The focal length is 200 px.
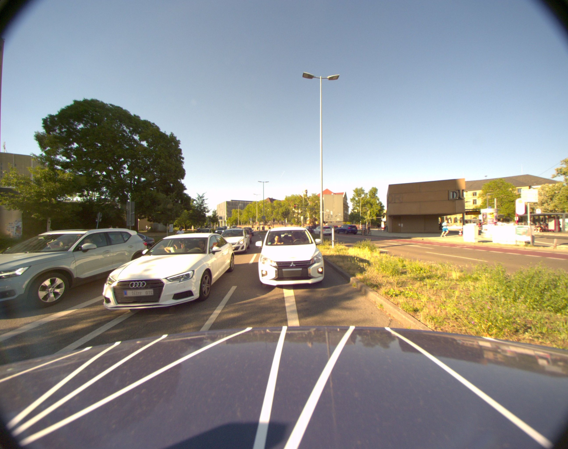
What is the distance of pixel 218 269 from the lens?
5296 mm

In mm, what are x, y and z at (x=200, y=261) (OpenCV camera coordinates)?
(-1913, 793, 4528)

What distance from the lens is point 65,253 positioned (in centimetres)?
556

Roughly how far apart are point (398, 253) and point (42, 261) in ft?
45.0

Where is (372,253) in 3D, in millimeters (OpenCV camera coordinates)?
(4326, 1342, 9895)

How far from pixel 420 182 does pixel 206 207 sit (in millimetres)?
33683

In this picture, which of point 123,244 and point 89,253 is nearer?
point 89,253

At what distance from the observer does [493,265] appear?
307 inches

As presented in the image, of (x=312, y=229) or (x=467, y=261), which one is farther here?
(x=312, y=229)

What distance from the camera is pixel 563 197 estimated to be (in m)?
51.8

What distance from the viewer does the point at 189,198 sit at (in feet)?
113

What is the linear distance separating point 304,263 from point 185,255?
3.47 meters

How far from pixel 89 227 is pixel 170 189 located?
14.6m

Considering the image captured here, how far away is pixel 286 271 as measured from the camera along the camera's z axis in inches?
177

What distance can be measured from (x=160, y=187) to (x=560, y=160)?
9038cm

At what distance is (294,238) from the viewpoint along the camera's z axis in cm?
666

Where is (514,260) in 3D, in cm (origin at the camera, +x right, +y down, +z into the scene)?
(971, 144, 846)

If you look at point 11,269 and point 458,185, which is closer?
point 11,269

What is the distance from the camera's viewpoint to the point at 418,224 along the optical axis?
3203 centimetres

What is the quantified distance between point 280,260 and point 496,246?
15416mm

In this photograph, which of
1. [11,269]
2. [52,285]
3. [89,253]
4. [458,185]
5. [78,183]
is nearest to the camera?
[11,269]

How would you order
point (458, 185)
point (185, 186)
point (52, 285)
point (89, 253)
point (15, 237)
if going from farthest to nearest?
point (185, 186) → point (458, 185) → point (15, 237) → point (89, 253) → point (52, 285)

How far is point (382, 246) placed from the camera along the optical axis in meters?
15.0
